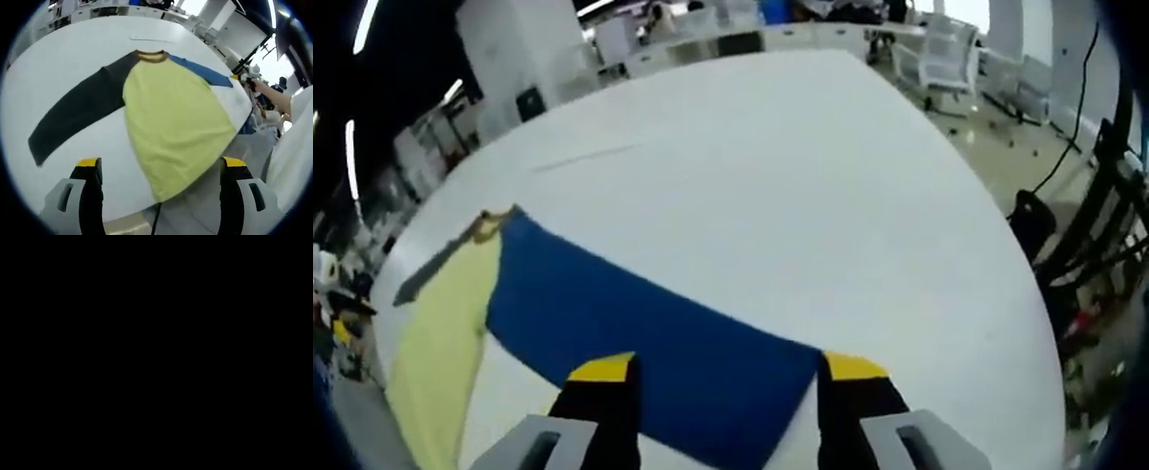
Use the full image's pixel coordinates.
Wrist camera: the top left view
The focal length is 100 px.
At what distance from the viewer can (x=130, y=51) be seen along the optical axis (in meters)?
0.33

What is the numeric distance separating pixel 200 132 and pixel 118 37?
52.7 centimetres

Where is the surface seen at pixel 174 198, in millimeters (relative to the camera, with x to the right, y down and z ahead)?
(32, 192, 183)

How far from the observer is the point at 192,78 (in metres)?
0.37

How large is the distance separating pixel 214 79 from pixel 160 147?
0.42 m

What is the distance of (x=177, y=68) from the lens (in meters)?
0.36

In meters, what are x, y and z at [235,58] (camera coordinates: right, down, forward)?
(1.563, -1.177, 1.513)

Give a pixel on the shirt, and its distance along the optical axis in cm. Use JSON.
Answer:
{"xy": [171, 117], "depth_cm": 25.8}

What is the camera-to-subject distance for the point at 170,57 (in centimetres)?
38.5

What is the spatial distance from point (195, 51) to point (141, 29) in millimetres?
360

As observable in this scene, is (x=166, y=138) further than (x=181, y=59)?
No

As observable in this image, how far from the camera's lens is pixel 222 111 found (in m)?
0.35

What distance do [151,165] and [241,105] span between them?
22.25 inches

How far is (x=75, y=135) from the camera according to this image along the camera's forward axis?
163 mm

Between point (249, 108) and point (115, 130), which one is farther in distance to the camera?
point (249, 108)

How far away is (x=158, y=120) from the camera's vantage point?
24.3cm

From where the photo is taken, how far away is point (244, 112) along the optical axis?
1.470ft

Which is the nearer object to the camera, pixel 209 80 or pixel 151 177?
pixel 151 177
